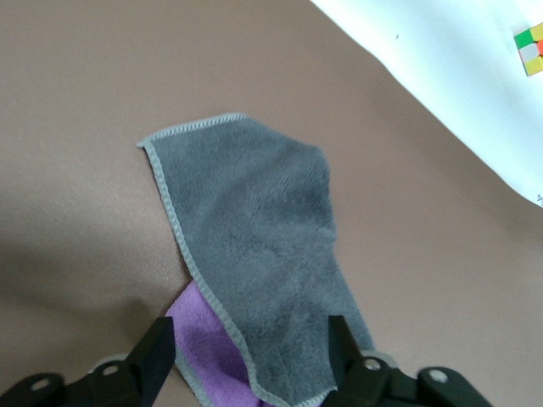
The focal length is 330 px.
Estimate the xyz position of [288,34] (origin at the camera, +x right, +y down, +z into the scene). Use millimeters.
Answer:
(12, -130, 248)

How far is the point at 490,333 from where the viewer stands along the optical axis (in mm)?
302

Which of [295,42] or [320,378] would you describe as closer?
[320,378]

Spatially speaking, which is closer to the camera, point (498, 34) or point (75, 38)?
point (75, 38)

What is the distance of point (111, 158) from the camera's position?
7.15 inches

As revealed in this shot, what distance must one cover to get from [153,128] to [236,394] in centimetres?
16.4

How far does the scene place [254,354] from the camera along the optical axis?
186 mm

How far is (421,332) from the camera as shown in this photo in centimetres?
26.4

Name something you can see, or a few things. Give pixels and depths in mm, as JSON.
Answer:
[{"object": "small coloured cube", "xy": [529, 37], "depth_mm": 420}, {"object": "towel", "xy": [255, 237], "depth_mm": 209}]

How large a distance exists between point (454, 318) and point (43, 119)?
0.33 m

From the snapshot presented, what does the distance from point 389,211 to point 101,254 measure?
208mm

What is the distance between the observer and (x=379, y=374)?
0.10 metres

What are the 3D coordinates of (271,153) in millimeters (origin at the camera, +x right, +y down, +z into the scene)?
(-1, -35, 223)

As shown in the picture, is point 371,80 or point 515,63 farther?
point 515,63

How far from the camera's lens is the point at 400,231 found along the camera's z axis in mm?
269

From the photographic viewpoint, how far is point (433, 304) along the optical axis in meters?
0.27

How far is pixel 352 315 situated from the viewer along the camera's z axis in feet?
0.76

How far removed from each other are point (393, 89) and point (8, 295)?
0.31 m
